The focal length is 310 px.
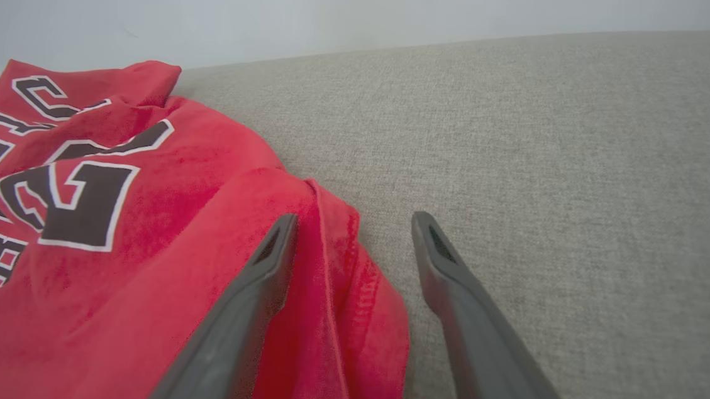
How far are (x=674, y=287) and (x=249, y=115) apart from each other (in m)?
0.212

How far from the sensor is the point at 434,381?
88mm

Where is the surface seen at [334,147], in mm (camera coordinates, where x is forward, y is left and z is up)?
(160, 10, 27)

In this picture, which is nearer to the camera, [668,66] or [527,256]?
[527,256]

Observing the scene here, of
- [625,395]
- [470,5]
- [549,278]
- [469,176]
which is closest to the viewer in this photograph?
[625,395]

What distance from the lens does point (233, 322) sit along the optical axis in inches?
2.75

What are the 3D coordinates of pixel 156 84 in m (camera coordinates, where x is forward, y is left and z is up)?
(0.224, 0.144, 0.084)

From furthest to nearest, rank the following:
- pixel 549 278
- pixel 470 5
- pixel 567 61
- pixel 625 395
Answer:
pixel 470 5
pixel 567 61
pixel 549 278
pixel 625 395

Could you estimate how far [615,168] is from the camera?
0.117 metres

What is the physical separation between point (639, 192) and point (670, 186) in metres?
0.012

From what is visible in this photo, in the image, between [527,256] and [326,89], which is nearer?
[527,256]

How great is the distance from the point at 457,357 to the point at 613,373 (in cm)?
4.8

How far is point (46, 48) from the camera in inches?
23.14

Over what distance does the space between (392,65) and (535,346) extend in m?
0.186

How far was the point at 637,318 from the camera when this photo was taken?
0.278ft

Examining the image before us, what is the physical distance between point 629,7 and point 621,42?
6.34 inches

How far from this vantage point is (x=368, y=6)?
1.211ft

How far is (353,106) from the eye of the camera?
0.184 m

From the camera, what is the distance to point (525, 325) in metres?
0.091

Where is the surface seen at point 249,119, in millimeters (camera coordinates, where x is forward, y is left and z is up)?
(195, 66, 51)

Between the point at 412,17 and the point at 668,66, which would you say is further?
the point at 412,17

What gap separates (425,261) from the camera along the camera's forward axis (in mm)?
88

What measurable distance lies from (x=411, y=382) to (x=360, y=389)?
0.017 m
